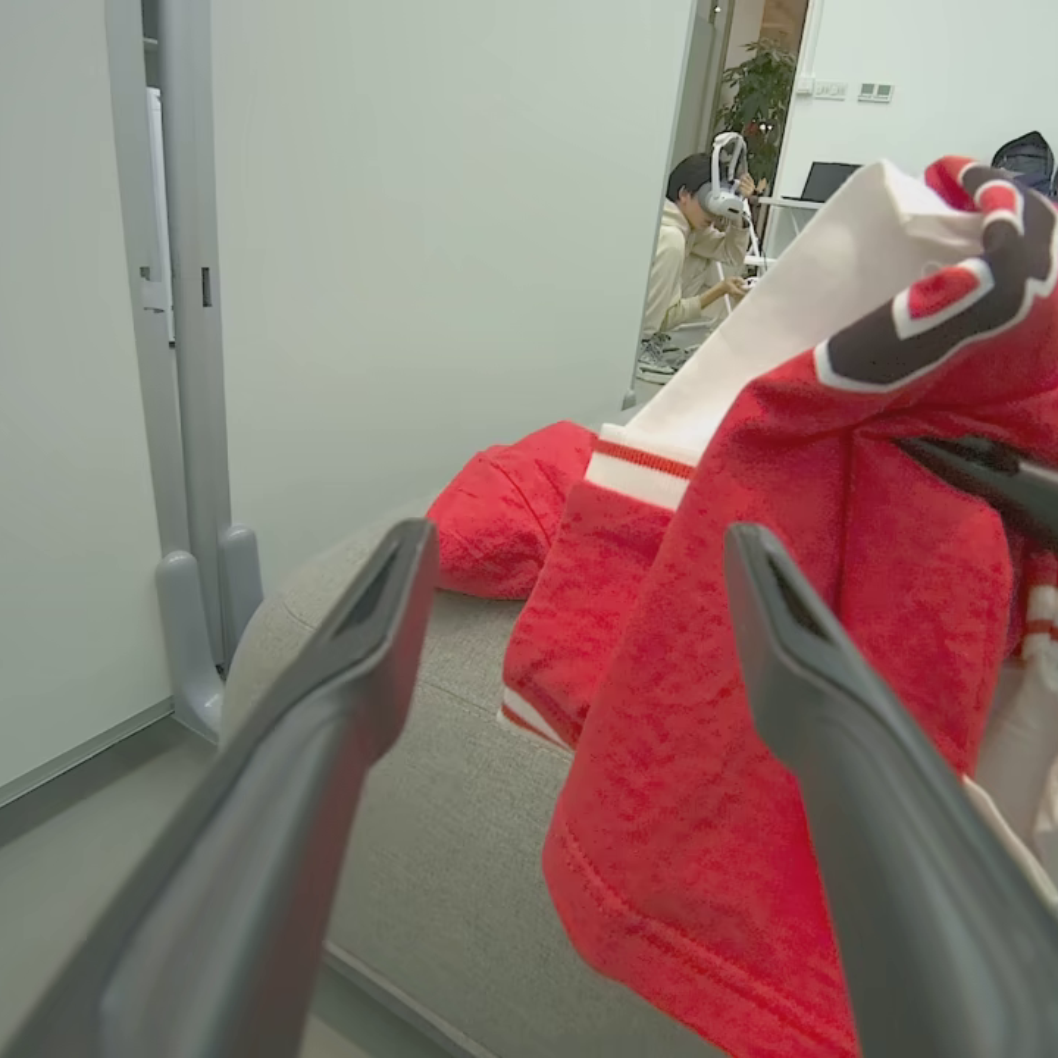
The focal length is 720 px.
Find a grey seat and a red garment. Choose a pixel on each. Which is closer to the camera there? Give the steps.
Grey seat: pixel (448, 942), depth ≈ 40.4 cm
Red garment: pixel (1004, 354), depth ≈ 14.9 cm
Comparison: 14.9 < 40.4
Answer: red garment
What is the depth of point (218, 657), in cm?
76.3
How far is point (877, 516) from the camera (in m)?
0.168
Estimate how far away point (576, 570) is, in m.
0.192
